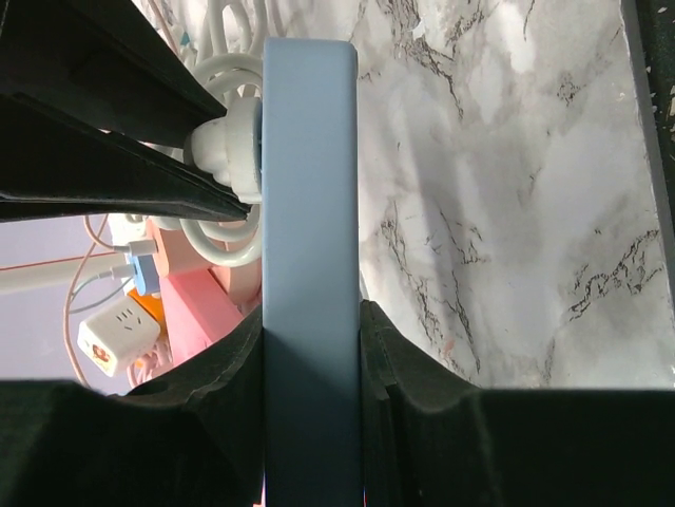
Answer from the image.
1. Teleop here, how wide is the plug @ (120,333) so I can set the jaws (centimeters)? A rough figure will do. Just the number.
8
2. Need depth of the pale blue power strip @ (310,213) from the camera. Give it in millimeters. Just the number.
113
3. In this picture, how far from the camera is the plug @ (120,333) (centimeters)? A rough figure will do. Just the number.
43
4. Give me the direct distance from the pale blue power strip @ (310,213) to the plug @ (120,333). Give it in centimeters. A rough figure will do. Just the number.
39
